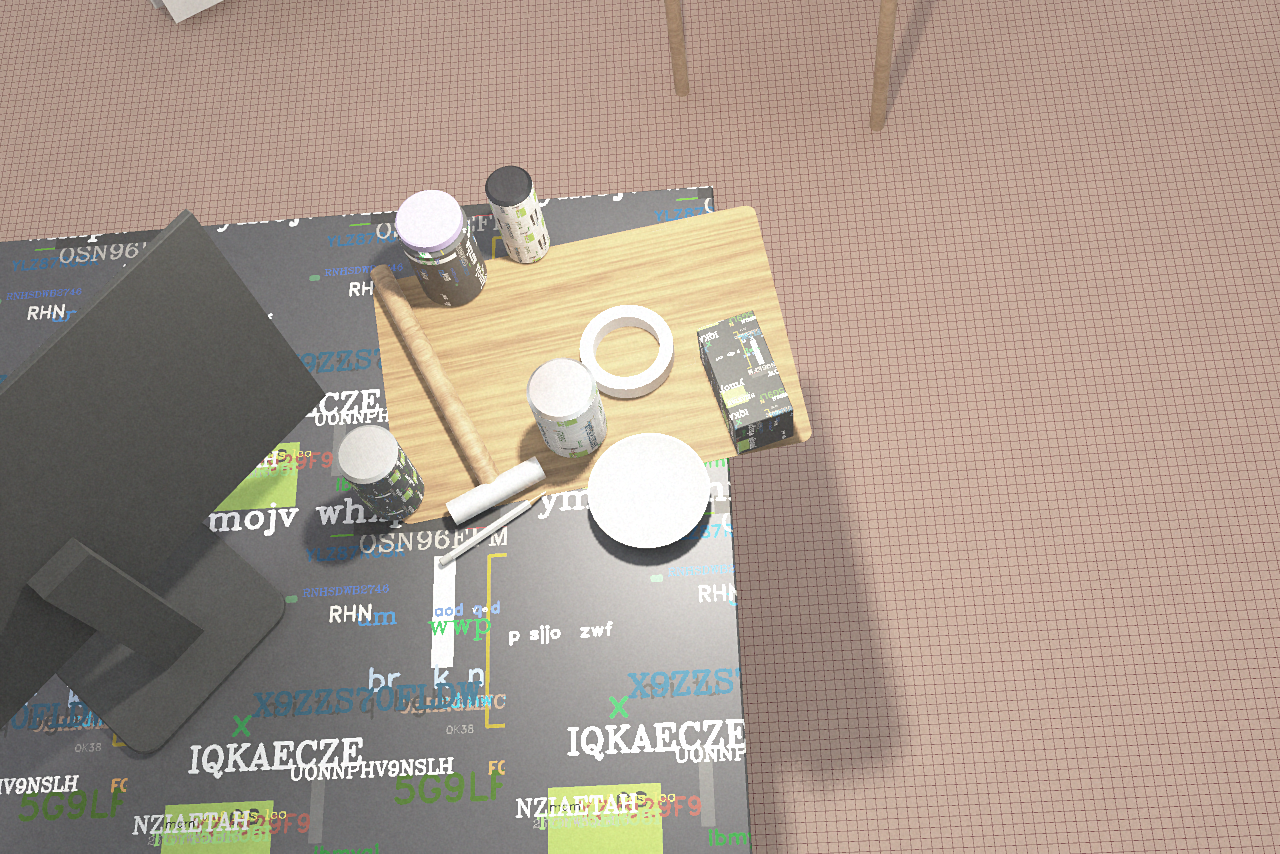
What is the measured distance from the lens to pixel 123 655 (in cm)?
149.9

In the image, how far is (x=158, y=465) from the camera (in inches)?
51.31

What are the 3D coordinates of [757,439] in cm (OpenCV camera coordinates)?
(12.7, 1.4, 150.7)

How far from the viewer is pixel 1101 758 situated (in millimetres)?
2132

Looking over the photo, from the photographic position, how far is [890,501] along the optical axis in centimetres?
232.7

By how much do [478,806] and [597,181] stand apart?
58.63 inches

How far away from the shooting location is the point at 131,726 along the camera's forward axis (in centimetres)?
146.7

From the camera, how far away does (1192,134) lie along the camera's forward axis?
254.5 cm

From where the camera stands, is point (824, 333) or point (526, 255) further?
point (824, 333)

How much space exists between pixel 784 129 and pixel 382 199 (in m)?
0.776

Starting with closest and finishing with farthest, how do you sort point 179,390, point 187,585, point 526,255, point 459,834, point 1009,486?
point 179,390
point 459,834
point 187,585
point 526,255
point 1009,486

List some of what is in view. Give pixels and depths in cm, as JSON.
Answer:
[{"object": "bowl", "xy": [648, 490], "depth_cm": 151.9}]

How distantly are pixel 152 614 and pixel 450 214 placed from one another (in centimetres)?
52.2

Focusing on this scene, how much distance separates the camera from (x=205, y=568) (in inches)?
60.19

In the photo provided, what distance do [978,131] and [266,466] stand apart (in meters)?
1.576

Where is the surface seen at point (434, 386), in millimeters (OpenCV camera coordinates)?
(-232, -46, 1573)

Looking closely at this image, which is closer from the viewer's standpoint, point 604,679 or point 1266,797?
point 604,679

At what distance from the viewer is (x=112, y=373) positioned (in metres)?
1.174
